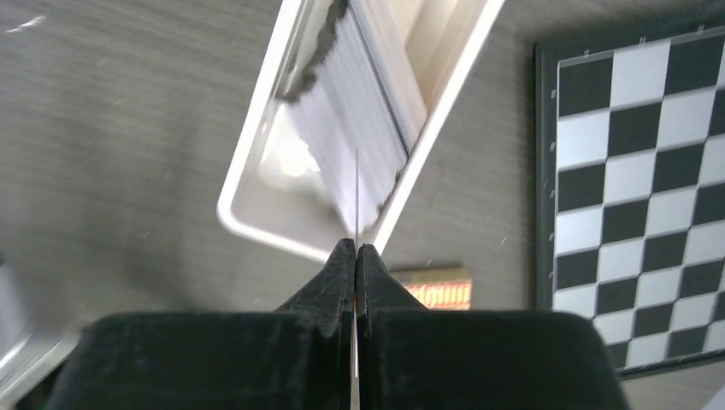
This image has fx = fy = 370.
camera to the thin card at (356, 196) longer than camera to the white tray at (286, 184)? No
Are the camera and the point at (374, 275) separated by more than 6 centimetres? Yes
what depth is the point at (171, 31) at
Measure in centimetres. 22.5
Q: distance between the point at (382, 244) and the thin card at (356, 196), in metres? 0.035
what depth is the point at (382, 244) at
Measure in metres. 0.224
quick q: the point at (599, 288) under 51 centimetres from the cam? Yes
